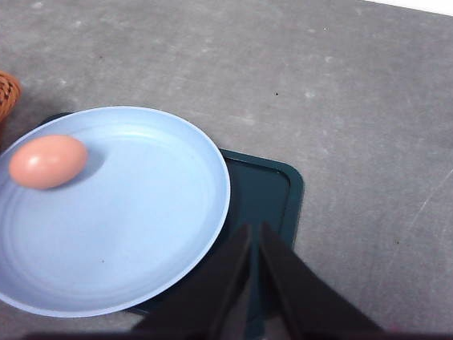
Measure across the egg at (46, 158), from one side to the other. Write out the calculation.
Real size: about 4.3 cm
Opposite edges: (39, 137), (56, 185)
Apparent size = sqrt((56 - 39)^2 + (185 - 137)^2) = 51 px
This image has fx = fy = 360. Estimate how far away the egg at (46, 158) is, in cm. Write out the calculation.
Distance from the camera = focal length * real size / apparent size = 360 * 4.3 / 51 = 30.4 cm
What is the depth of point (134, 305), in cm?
23.9
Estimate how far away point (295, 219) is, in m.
0.322
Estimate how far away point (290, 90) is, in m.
0.451
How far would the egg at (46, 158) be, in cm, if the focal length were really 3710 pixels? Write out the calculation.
Distance from the camera = focal length * real size / apparent size = 3710 * 4.3 / 51 = 312.8 cm
